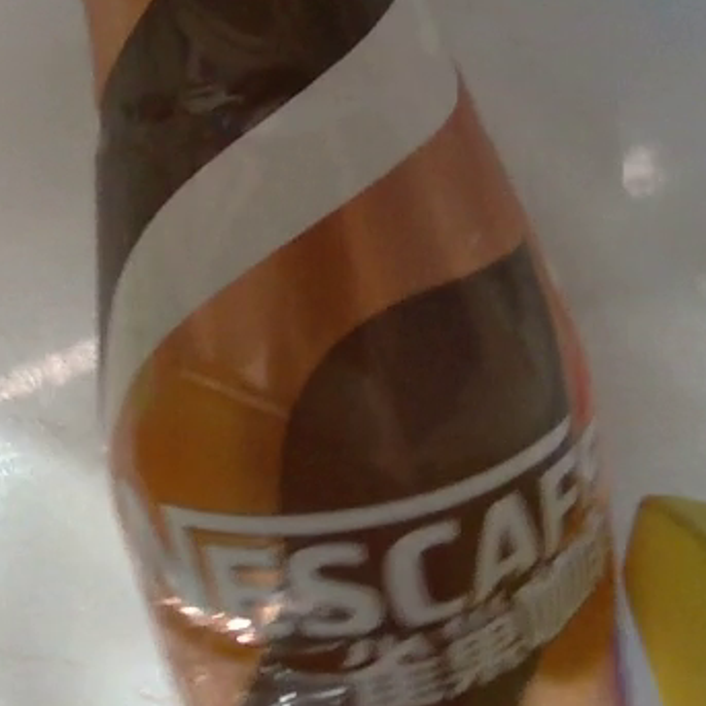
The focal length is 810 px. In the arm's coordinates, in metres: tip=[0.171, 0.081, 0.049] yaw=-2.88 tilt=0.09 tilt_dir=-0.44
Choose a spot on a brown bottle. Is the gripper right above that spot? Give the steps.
Brown bottle: pixel (353, 451)
Where the gripper would land: (270, 534)
Offset right in the picture ~ 0.008 m
Offset up in the picture ~ 0.026 m
Picture right, in the arm's axes = (cos(yaw), sin(yaw)) = (cos(-2.88), sin(-2.88)) = (-0.966, -0.259)
Picture up, in the arm's axes = (-sin(yaw), cos(yaw)) = (0.259, -0.966)
Move = offset right * picture right + offset up * picture up = 0.008 * (-0.966, -0.259) + 0.026 * (0.259, -0.966) = (-0.001, -0.027) m
Goal = tip + move = (0.171, 0.081) + (-0.001, -0.027) = (0.170, 0.054) m
Distance to move = sqrt((-0.001)**2 + (-0.027)**2) = 0.027 m
Lined up (within 0.02 m)? 0.027 >= 0.02, so no
